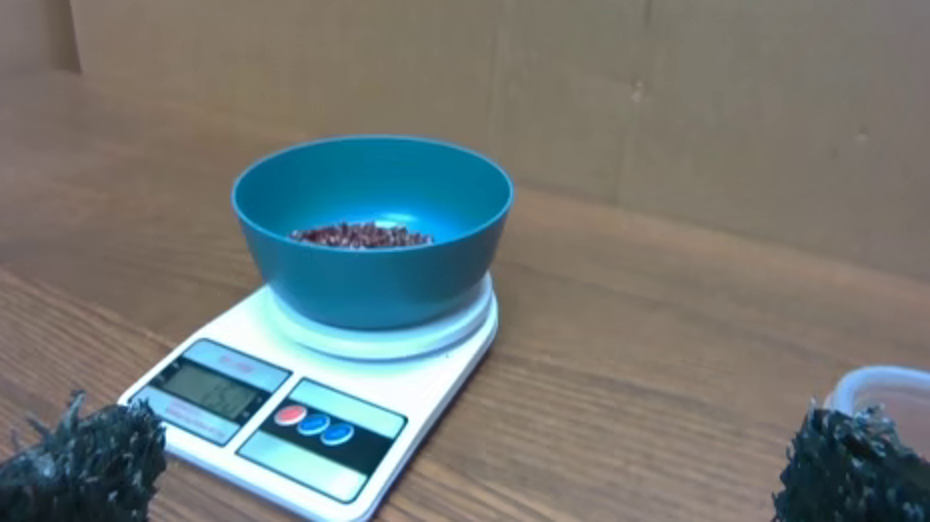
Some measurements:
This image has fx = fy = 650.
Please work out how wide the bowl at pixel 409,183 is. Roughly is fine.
137 millimetres
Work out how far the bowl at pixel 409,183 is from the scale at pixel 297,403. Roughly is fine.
186 millimetres
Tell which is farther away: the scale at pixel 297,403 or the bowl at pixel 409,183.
the bowl
